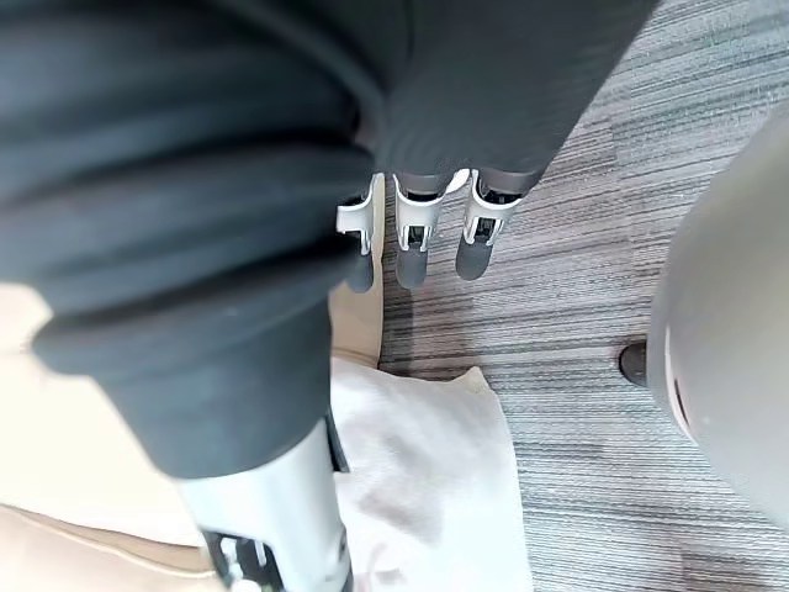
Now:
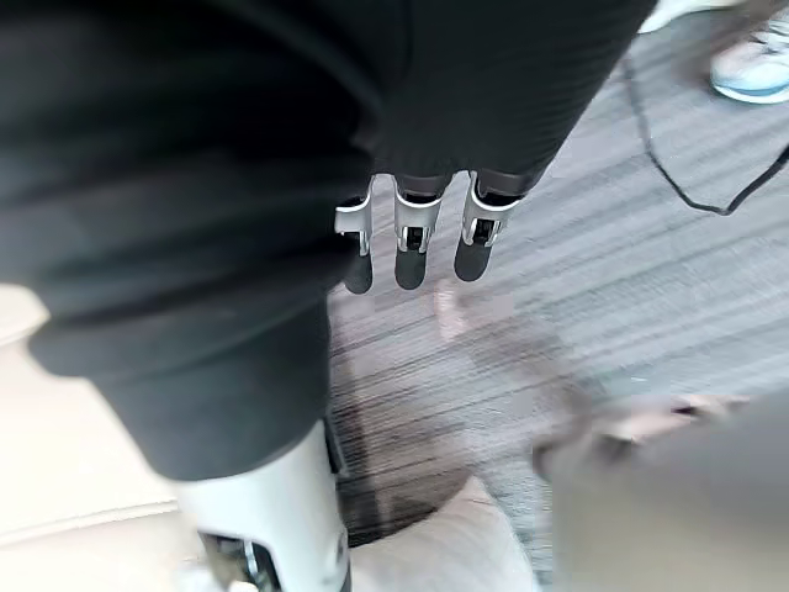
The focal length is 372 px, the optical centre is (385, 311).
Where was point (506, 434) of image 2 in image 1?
[531, 238]
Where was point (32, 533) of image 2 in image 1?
hidden
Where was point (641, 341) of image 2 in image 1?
[684, 160]
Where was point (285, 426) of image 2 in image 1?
on the gripper
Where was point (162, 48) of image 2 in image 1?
on the gripper
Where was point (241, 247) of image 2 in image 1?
on the gripper
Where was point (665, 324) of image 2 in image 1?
[712, 146]
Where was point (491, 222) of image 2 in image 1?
on the gripper
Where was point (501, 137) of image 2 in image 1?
on the gripper
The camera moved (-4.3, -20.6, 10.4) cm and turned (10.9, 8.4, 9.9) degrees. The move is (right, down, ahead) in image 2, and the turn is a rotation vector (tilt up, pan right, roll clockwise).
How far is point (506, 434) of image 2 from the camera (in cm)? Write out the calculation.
Match in image 1: (531, 238)
Lens distortion: small
Without the rotation = (531, 238) rotated by (-10.9, -8.4, -9.9) degrees = (461, 293)
Shift in y = 293 - 434 = -141 px
Pixels from centre = 293 - 311 = -18 px
Depth = (focal length × move down - pixels from centre × move ahead) / shift = (372 × (-20.6) - (-18) × 10.4) / (-141) = (-7663.2 - (-187.2)) / (-141) = -7476 / (-141) = 53.0 cm
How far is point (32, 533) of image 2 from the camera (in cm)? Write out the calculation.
Match in image 1: hidden, so can't triangulate
Depth ≈ 31.0 cm
